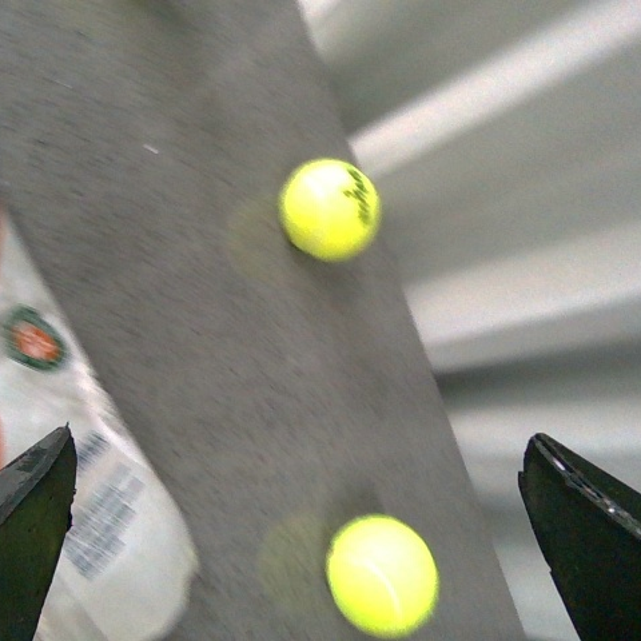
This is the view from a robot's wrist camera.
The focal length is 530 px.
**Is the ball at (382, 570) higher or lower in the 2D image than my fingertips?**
lower

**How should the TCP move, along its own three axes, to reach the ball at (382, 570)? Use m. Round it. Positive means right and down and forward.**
(0.07, 0.21, 0.12)

